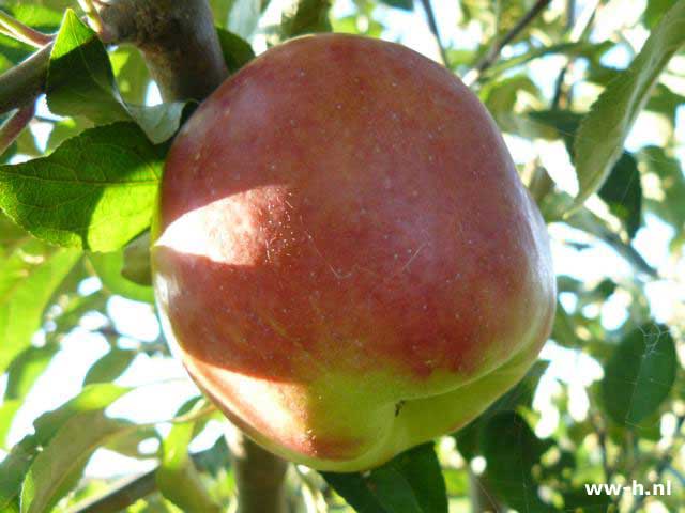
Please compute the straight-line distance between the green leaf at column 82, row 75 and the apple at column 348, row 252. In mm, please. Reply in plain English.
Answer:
The direct distance between the green leaf at column 82, row 75 and the apple at column 348, row 252 works out to 66 mm.
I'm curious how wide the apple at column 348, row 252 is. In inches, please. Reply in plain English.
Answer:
The apple at column 348, row 252 has a width of 3 in.
